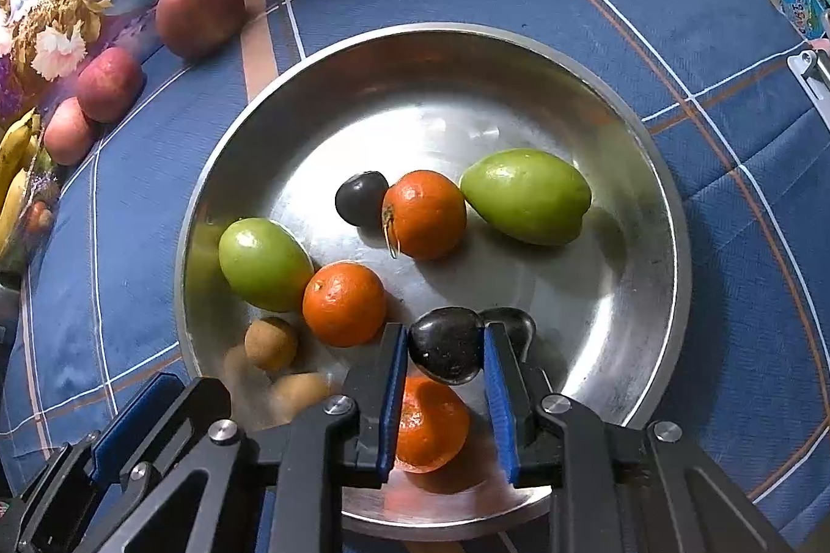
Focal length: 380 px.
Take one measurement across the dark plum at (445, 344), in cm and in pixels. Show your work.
Real span ≈ 2.6 cm
Edge pixels: (444, 384), (447, 306)
Apparent span = √((447 - 444)² + (384 - 306)²) = 78 px
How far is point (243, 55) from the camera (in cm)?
23.3
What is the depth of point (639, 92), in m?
0.18
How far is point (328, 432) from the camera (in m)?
0.07
